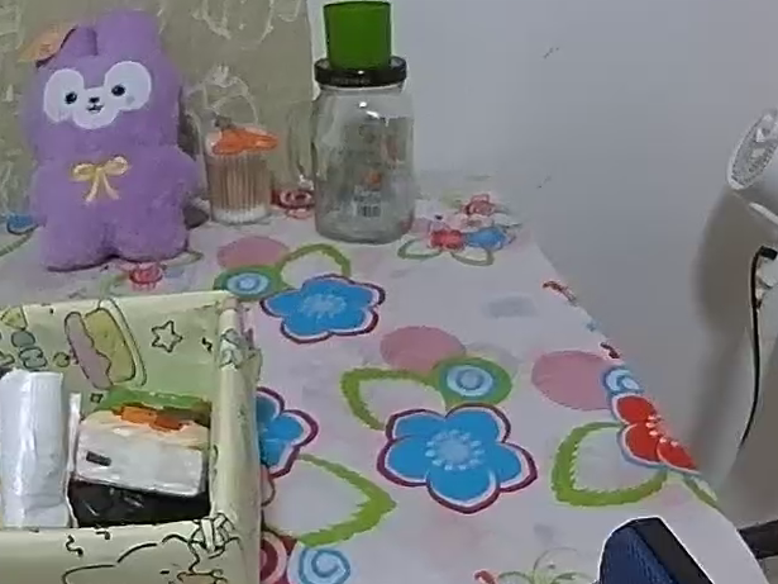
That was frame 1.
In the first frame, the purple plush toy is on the left.
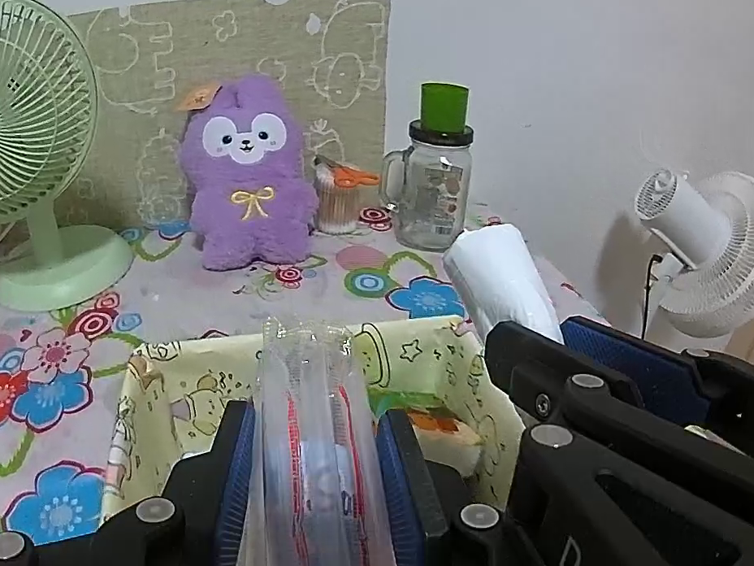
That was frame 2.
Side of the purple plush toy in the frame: left.
